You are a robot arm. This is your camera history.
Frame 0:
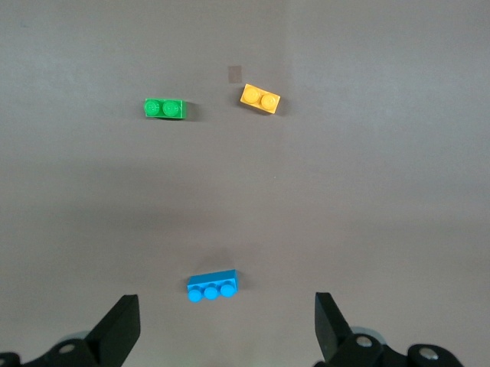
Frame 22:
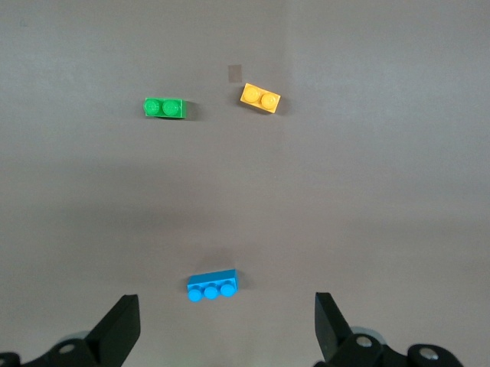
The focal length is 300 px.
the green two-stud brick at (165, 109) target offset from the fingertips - Left 0.125 m; up 0.160 m; forward 0.339 m
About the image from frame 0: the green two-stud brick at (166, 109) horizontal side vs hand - Left
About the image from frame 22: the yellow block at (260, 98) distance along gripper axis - 0.355 m
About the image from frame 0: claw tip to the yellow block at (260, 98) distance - 0.401 m
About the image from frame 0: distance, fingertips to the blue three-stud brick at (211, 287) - 0.424 m
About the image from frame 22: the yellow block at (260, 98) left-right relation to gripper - Right
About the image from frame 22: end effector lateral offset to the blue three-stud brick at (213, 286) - Left 0.056 m
